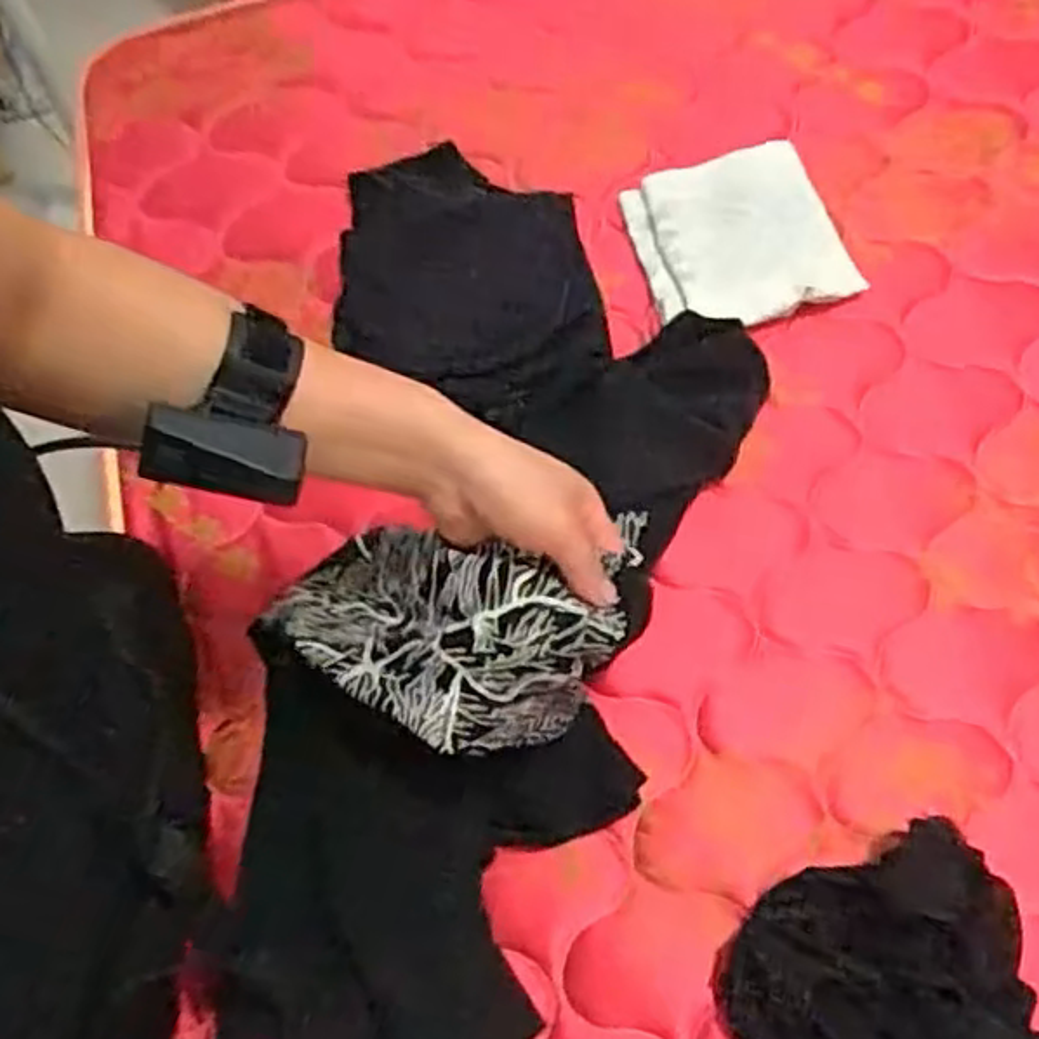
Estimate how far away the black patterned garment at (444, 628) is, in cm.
62.2
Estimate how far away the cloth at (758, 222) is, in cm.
83.4
